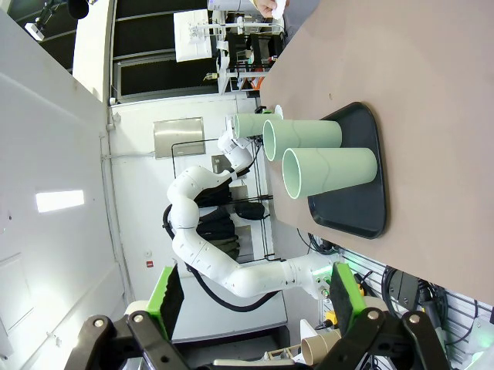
<question>Could you tell me the width of the cup located at (321, 169) in cm?</question>
<answer>7.2</answer>
<question>Give me a length estimate for the cup located at (321, 169). Answer in cm.</question>
<answer>17.2</answer>
